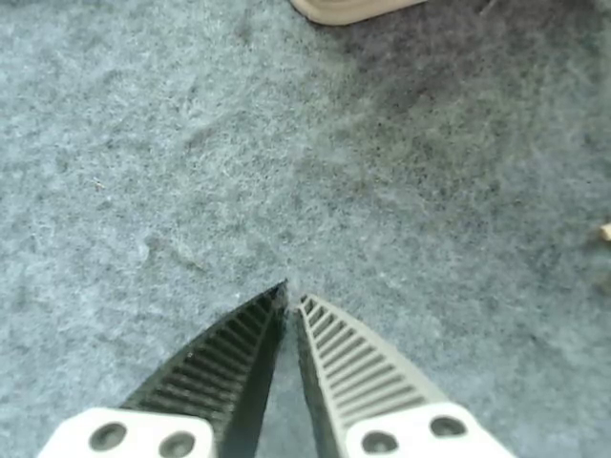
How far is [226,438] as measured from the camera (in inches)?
3.05

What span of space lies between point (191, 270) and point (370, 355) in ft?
0.237

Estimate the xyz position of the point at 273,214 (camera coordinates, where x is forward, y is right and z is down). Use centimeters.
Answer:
(14.1, -1.0, -0.5)

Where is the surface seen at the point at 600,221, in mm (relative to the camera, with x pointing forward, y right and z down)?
(127, 87, -2)

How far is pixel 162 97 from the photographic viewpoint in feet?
0.492

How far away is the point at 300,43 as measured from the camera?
0.145m

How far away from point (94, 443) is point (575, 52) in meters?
0.160

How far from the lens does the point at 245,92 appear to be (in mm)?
146

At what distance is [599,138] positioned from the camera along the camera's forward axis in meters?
0.129

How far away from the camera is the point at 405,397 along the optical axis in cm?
8.3

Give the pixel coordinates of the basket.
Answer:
[353,9]

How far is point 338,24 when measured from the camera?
0.143 meters

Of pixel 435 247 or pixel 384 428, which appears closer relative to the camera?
pixel 384 428

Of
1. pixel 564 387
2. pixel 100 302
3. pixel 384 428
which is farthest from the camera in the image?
pixel 100 302

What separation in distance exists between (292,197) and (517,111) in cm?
7.4

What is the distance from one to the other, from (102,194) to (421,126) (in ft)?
0.360

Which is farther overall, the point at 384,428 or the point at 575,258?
the point at 575,258

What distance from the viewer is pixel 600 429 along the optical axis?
0.400 ft
